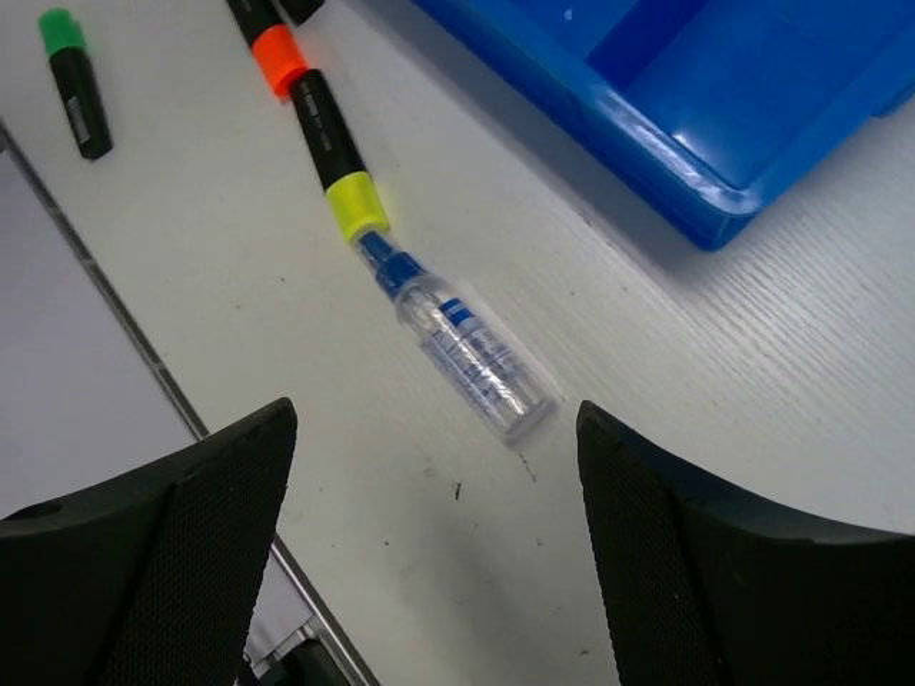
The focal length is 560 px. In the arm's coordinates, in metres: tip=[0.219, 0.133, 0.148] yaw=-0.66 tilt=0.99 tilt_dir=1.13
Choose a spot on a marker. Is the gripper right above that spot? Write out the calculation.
Marker: pixel (65, 43)
Going straight down, the gripper lands at: (521, 403)
Error right in the image ≈ -0.317 m
Error up in the image ≈ 0.239 m
Image right, in the arm's axes = (cos(yaw), sin(yaw)) = (cos(-0.66), sin(-0.66)) = (0.790, -0.613)
Image up, in the arm's axes = (-sin(yaw), cos(yaw)) = (0.613, 0.790)
Move = error right * image right + error up * image up = -0.317 * (0.790, -0.613) + 0.239 * (0.613, 0.790) = (-0.104, 0.383) m
Target = tip + move = (0.219, 0.133) + (-0.104, 0.383) = (0.115, 0.516) m
Length of the move = sqrt((-0.104)^2 + 0.383^2) = 0.397 m
Lined up (within 0.02 m)? 0.397 >= 0.02, so no
